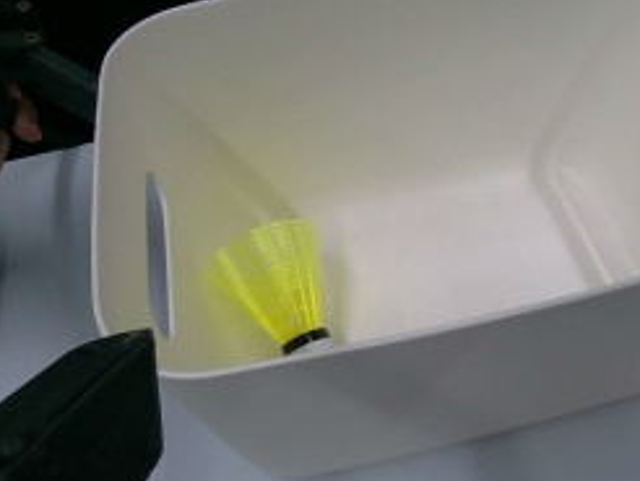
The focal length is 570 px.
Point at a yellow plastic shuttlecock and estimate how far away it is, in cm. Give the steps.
Pixel: (266, 269)
Endpoints: (259, 226), (273, 337)
Apparent size = sqrt((273 - 259)**2 + (337 - 226)**2) = 112 px
Actual size ~ 5.8 cm
Distance from the camera = focal length * actual size / apparent size = 570 * 5.8 / 112 = 29.5 cm
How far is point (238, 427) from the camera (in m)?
0.200
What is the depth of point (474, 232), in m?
0.353
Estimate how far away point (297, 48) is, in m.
0.278
